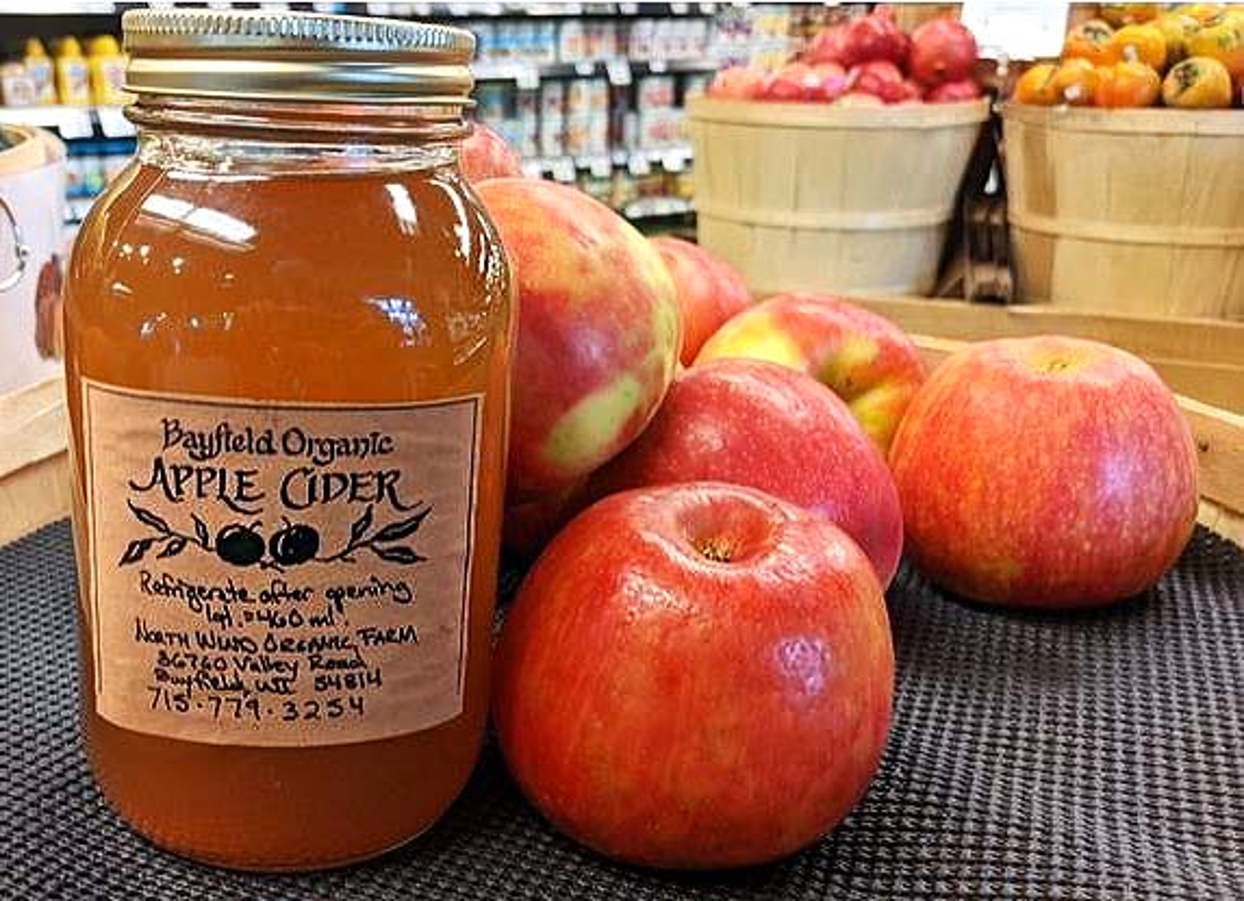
Which object has the greater depth, the point at column 1182, row 641 or the red apple near column 697, row 676?
Answer: point at column 1182, row 641
How far is the silver metal jar lid near column 296, row 57 from where the picture was taken, in m? Number only.
Answer: 0.411
What's the camera depth reading for the jar of apple cider near column 287, row 439, in m? Number only.
Answer: 0.425
